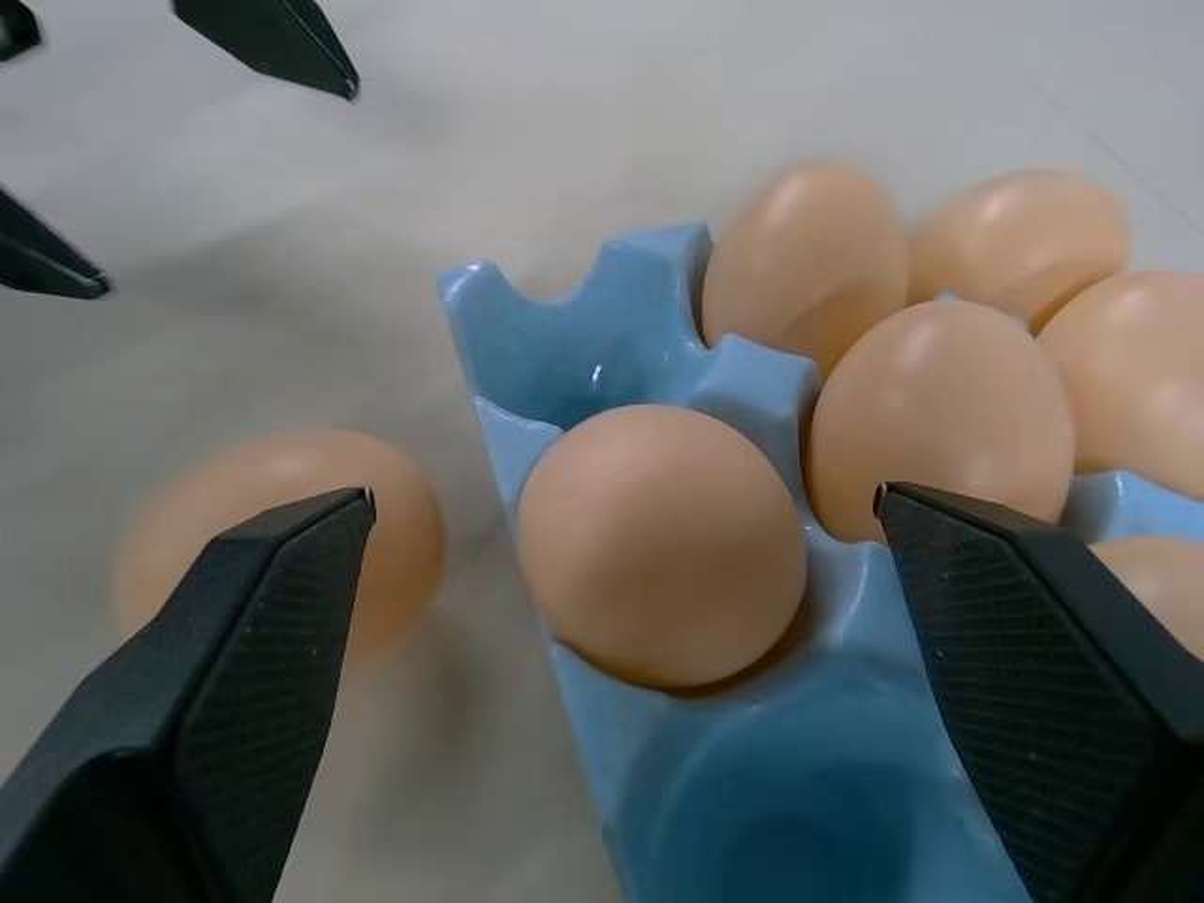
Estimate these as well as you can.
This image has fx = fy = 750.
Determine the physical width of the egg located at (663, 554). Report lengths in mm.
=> I'd estimate 37 millimetres.
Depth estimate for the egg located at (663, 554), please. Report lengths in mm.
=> It's roughly 91 millimetres from the lens.
